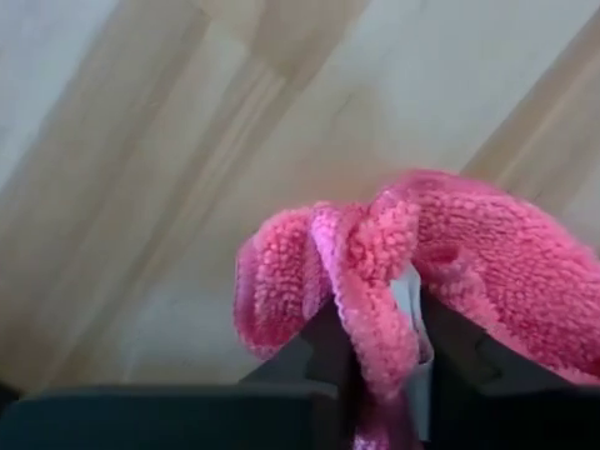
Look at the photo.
I want the one farther from the camera, the spot at column 106, row 299 or the pink towel at column 489, row 264. spot at column 106, row 299
Looking at this photo, what's the depth of the spot at column 293, row 40? [centimetres] Just the number. 10.1
Estimate the camera's range to the spot at column 541, row 84. [centimetres] Just the number. 10.2
